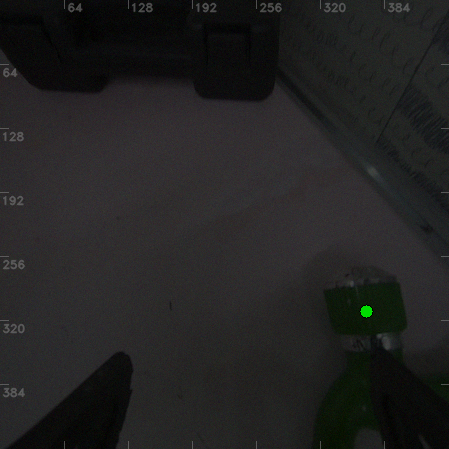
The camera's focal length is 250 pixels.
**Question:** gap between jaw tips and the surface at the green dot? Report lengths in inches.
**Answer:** 2.6 in

